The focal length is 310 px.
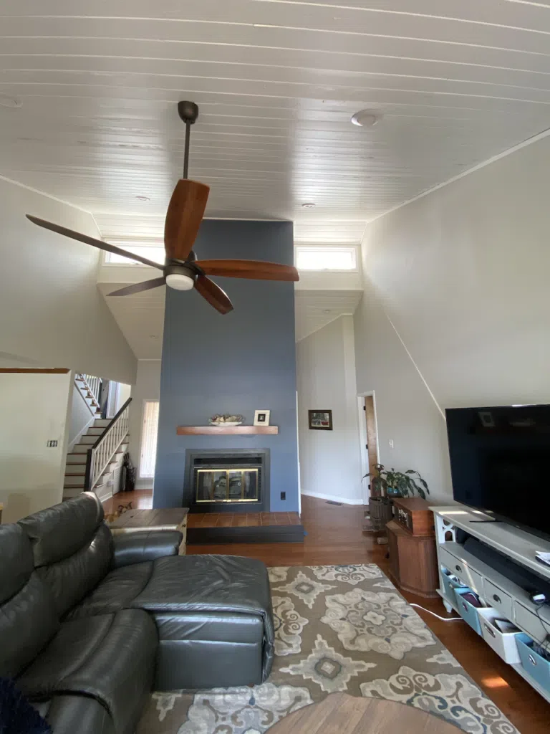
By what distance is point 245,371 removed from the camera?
4.71 meters

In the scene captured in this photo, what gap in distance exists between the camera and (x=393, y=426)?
4.27 metres

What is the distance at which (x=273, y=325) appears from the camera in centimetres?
484

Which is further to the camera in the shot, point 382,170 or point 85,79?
point 382,170

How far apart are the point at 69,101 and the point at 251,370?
3.34 meters

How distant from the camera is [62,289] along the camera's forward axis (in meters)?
4.23

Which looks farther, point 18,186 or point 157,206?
point 157,206

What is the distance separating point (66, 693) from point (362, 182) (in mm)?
4468

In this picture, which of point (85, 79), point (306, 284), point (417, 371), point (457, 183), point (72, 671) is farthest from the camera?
point (306, 284)

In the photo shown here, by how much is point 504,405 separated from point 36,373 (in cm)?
590

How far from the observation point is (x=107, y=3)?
1721mm

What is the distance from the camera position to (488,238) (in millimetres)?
2619

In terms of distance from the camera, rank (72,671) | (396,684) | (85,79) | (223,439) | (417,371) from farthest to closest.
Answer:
1. (223,439)
2. (417,371)
3. (85,79)
4. (396,684)
5. (72,671)

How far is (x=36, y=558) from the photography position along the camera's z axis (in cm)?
166

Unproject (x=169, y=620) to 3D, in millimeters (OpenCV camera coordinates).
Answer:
(-575, 1377, 1701)

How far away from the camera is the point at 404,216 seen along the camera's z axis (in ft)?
13.0

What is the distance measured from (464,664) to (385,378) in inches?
123

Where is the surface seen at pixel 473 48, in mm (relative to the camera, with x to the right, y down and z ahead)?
(1199, -1928, 1895)

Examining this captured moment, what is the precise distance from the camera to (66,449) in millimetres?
4641

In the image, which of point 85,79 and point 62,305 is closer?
point 85,79

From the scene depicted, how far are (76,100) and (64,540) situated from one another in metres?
3.14

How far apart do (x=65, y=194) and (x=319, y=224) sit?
355cm

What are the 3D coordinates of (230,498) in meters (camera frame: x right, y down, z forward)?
(-0.61, 1.83, 4.36)
